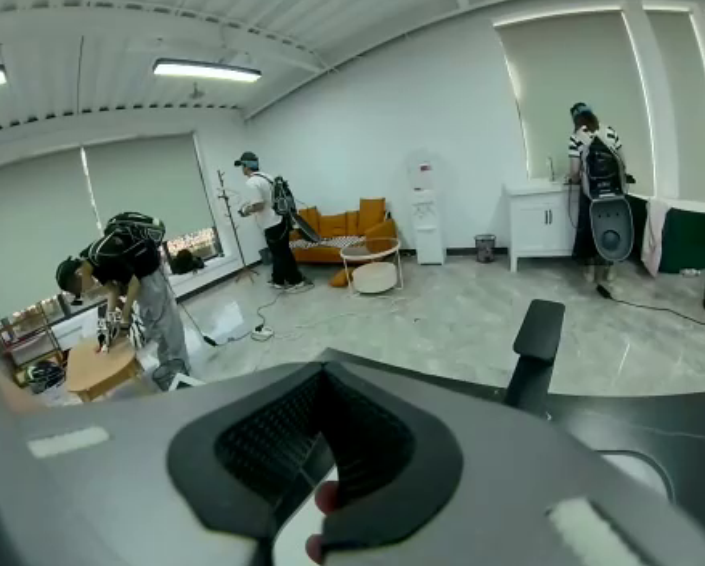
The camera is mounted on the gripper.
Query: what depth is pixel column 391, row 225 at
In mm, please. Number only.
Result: 2857
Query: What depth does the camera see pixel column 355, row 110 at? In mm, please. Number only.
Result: 2472
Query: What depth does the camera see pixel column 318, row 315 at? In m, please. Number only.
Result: 2.138
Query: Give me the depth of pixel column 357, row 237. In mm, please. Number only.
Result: 2983
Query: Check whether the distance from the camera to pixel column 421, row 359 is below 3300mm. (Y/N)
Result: Y.
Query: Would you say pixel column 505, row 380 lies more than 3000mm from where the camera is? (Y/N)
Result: N.
